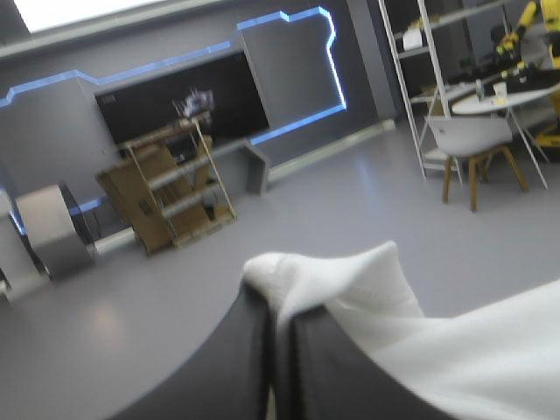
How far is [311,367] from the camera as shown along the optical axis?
0.072 metres

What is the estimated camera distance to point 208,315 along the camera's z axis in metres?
2.746

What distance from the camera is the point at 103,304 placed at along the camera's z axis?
3.465 m

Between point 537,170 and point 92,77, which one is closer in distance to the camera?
point 537,170

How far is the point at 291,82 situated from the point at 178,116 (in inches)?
57.88

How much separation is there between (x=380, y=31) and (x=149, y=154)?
342.3 cm

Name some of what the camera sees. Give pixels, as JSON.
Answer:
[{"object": "white short-sleeved fabric T-shirt", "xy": [349, 279]}]

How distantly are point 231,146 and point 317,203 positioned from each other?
1241 millimetres

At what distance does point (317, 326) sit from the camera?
8.6 centimetres

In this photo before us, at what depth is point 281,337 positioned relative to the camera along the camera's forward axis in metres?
0.093

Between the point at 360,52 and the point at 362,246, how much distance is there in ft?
11.328

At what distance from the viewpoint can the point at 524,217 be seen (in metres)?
2.651

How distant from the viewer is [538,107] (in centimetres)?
334.4

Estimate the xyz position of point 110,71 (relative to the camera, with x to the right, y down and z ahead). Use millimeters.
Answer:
(-1696, -1201, 4461)

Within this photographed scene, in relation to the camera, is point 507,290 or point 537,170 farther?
point 537,170

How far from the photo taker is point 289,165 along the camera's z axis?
17.100 ft

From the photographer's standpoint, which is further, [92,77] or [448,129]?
[92,77]

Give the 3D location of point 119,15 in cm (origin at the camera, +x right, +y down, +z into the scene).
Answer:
(-158.9, -175.6, 442.1)
